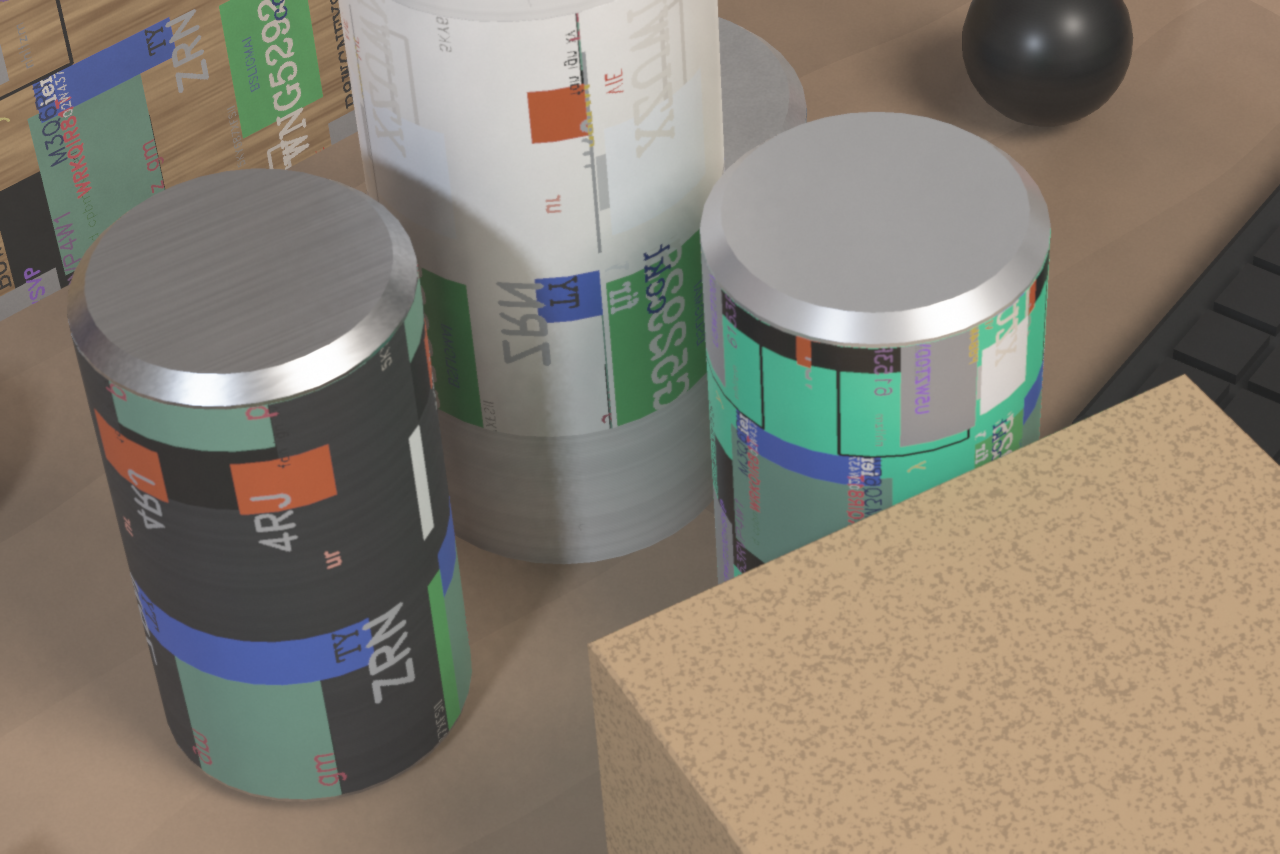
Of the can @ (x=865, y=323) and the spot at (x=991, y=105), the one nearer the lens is the can @ (x=865, y=323).
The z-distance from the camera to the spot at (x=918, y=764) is 0.527 m.
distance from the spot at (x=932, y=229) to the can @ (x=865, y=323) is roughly 0.027 m
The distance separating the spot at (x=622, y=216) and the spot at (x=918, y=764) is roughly 0.145 m.
